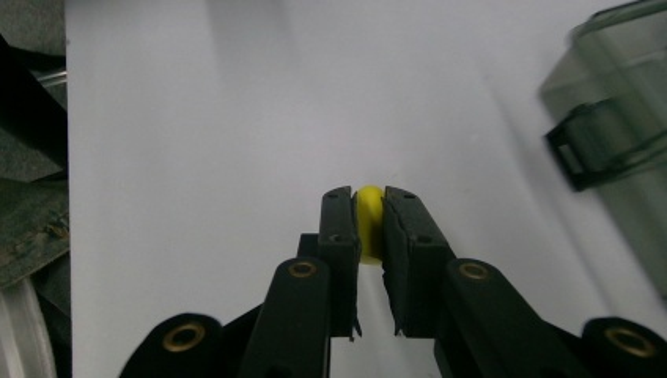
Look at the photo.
> I'm trying to figure out if the spot at (110, 68) or the small yellow bead at pixel (370, 226) is closer to the camera. Which? Answer in JSON.
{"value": "small yellow bead at pixel (370, 226)"}
> I want the one farther from the camera, the spot at (92, 66) or the spot at (24, 33). Answer in JSON.
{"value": "spot at (24, 33)"}
> Say how far the spot at (92, 66) is from the small yellow bead at pixel (370, 226). Use inches. Answer in JSON.
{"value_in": 7.3}
> Tell me if the spot at (82, 181) is beyond 4 inches from the camera. Answer in JSON.
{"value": true}
> Less than 3 inches from the camera: is that where the spot at (156, 241) is? Answer in JSON.
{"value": false}
> How long would a straight line from the spot at (110, 68) to the spot at (24, 33) be? Use inches. Answer in JSON.
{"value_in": 49.3}
> How far does the camera sit from the spot at (486, 101)? Use inches. Answer in JSON.
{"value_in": 6.2}
